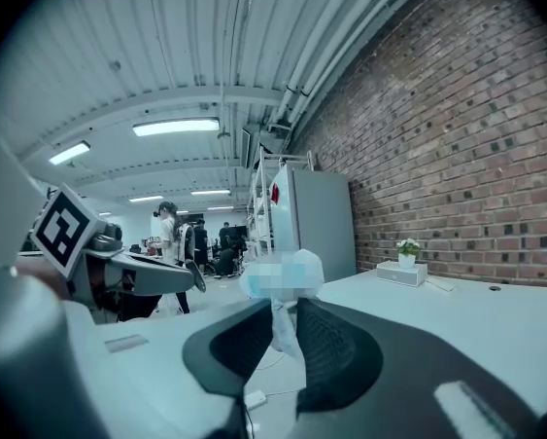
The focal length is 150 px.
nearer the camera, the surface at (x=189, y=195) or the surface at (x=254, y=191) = surface at (x=254, y=191)
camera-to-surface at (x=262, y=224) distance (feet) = 6.6
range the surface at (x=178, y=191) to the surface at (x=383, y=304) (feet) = 16.7
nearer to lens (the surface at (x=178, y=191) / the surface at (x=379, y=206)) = surface at (x=379, y=206)
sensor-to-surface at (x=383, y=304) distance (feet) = 1.4
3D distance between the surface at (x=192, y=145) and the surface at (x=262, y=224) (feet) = 7.3
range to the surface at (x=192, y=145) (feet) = 8.6
